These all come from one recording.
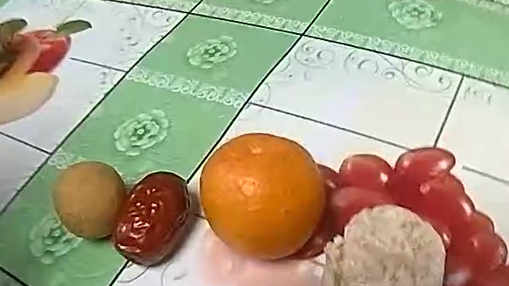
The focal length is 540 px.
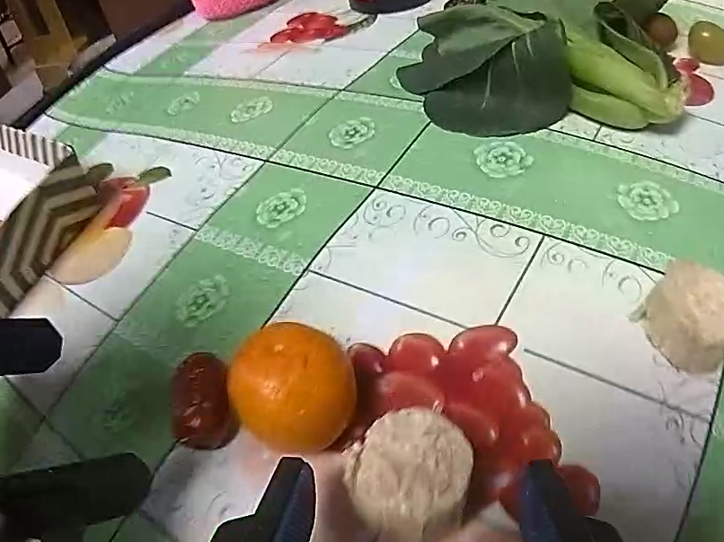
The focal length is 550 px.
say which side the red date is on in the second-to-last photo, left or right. left
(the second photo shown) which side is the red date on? left
